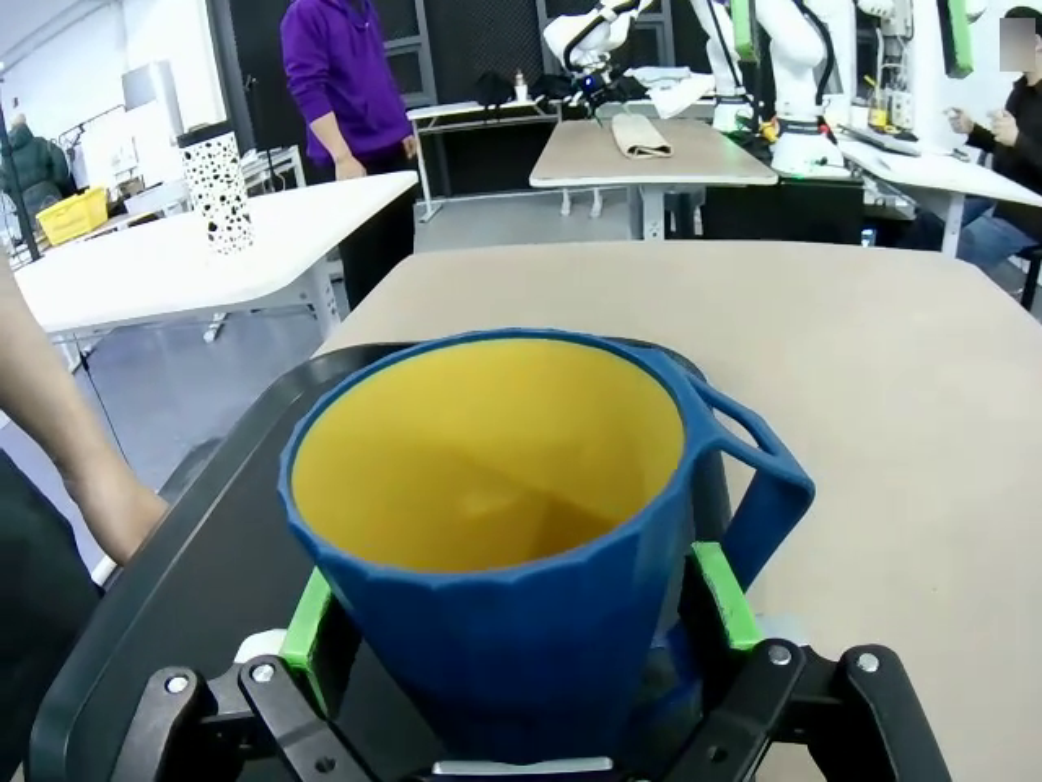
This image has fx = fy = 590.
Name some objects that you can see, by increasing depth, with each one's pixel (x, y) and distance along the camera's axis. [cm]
- black tray: [225, 566], 24.3 cm
- folded beige cloth: [635, 136], 162.9 cm
- yellow plastic bin: [70, 219], 225.3 cm
- clear bottle: [521, 90], 347.5 cm

